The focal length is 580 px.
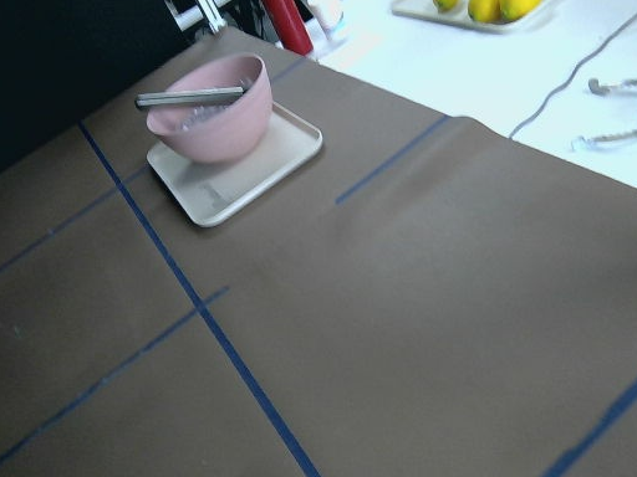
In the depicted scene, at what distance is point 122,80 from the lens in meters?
1.321

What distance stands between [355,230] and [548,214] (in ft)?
0.695

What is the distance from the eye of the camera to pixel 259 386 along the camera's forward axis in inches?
22.07

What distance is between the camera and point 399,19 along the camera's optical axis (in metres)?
1.255

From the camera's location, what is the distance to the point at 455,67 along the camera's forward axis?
1.026 m

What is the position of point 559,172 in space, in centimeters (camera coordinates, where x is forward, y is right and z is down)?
(60.2, 25.5, -7.1)

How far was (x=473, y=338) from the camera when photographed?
1.650ft

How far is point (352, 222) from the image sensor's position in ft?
2.226

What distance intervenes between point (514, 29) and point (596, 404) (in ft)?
2.656

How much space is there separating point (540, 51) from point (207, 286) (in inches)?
26.77

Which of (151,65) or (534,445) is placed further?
(151,65)

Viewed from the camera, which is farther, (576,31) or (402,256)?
(576,31)

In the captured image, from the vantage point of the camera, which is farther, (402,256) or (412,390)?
(402,256)

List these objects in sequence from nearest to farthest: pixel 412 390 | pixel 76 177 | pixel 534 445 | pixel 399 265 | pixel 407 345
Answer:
1. pixel 534 445
2. pixel 412 390
3. pixel 407 345
4. pixel 399 265
5. pixel 76 177

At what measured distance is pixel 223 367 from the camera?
599 millimetres

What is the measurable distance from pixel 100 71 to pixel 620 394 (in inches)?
48.15

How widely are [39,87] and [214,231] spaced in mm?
715

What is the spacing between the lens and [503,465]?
1.370 feet

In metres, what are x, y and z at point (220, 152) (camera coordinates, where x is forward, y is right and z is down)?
(0.841, -0.142, -0.126)

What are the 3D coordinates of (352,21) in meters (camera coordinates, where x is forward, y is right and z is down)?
(1.342, 0.080, -0.508)

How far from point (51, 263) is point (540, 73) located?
824 millimetres

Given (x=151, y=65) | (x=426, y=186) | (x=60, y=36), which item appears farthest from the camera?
(x=151, y=65)

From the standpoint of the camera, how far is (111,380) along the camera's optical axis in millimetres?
653
